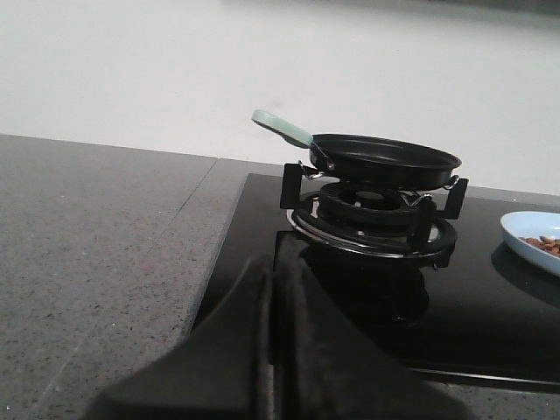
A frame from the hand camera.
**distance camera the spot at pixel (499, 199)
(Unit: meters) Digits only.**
0.682

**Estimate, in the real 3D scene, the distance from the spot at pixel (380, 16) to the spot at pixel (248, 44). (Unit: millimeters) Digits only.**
210

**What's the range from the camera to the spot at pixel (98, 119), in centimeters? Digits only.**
71.9

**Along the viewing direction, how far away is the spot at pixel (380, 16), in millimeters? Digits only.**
668

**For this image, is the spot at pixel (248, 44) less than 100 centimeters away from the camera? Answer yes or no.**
Yes

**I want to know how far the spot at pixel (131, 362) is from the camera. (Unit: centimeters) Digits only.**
24.2

